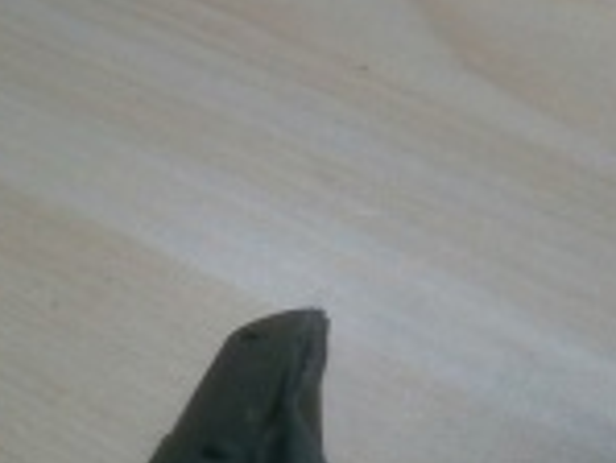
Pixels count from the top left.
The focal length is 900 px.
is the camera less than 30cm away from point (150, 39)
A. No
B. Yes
B
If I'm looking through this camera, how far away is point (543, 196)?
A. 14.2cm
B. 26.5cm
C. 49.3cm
A
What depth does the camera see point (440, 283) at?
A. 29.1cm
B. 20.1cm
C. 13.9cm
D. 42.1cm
C
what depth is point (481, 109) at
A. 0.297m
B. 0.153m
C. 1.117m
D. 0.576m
B
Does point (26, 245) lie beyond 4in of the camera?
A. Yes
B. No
A
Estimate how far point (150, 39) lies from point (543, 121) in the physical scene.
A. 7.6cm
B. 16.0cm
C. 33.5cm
A
